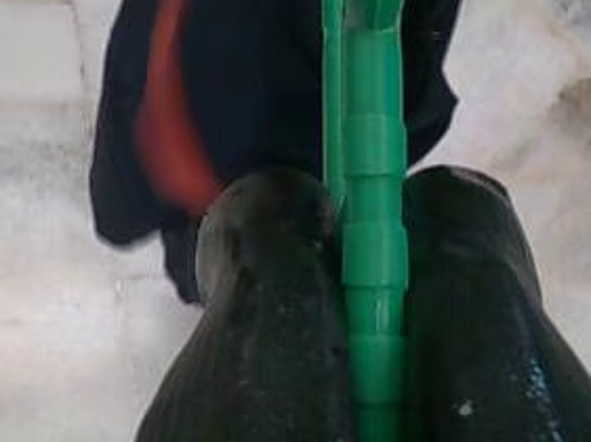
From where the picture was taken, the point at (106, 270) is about 76.0 centimetres away.
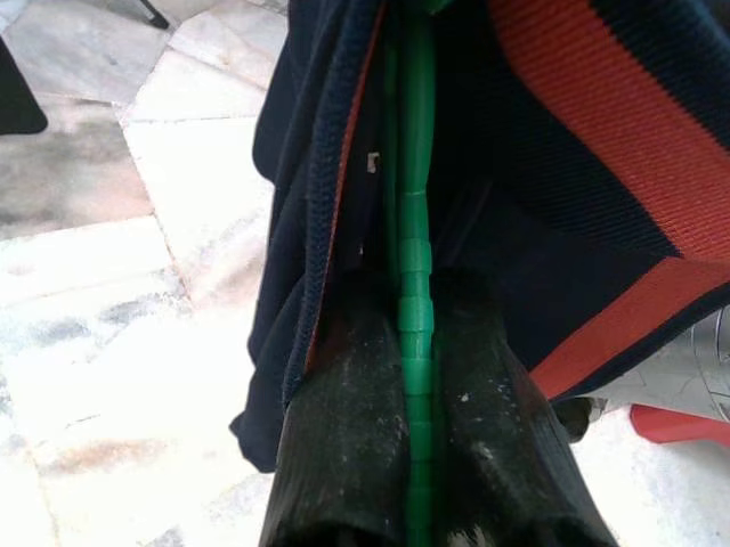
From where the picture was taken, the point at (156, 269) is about 77.5 centimetres away.
